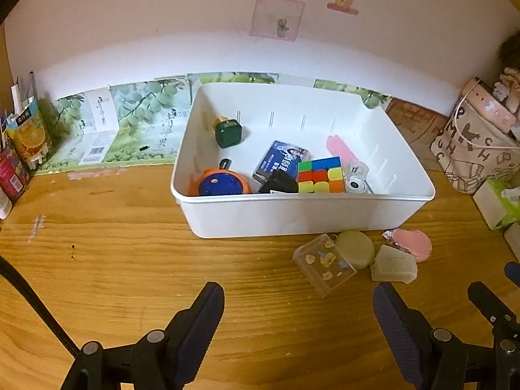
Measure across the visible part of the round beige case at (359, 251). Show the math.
Real span ≈ 5.3 cm
Edges: (341, 233), (370, 263)
Apparent span = √((370 − 341)² + (263 − 233)²) = 42 px
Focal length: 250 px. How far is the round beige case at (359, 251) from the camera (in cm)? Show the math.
Distance = focal length × real span / apparent span = 250 × 5.3 / 42 = 31.5 cm
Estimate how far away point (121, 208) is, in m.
0.276
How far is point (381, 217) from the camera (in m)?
0.300
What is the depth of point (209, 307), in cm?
9.1
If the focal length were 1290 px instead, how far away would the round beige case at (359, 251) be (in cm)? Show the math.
Distance = focal length × real span / apparent span = 1290 × 5.3 / 42 = 162.8 cm
